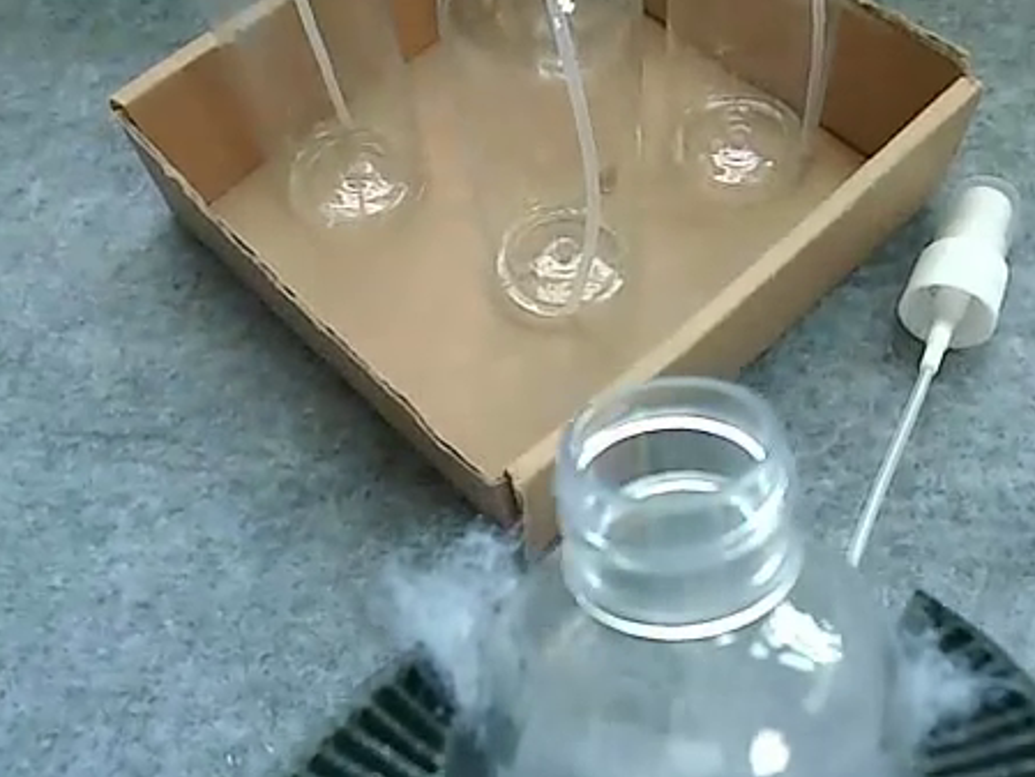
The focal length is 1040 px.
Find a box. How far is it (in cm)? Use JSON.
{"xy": [478, 386], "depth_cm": 26.2}
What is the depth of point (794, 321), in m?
0.261
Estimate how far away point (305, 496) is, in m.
0.253
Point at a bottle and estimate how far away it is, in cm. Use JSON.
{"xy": [540, 10], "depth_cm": 20.0}
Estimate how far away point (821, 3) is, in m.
0.265
